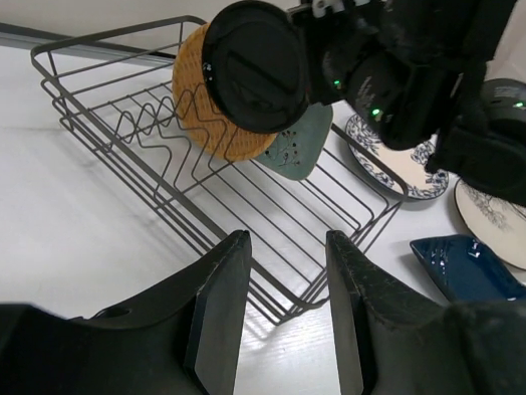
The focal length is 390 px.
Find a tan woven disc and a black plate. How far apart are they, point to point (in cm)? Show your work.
Tan woven disc: pixel (204, 97), depth ≈ 51.7 cm
Black plate: pixel (257, 66), depth ≈ 44.4 cm
Difference across the image ≈ 8.0 cm
Depth difference = 51.7 − 44.4 = 7.3 cm
Straight-line distance = √(difference across the image² + depth difference²) = √(8.0² + 7.3²) = 10.8 cm
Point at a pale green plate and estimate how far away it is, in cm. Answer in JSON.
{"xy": [297, 143], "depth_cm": 49.9}
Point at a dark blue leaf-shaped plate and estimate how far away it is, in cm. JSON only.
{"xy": [470, 266], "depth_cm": 60.5}
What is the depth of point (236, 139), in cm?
51.3
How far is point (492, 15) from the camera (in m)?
0.212
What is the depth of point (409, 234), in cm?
61.6
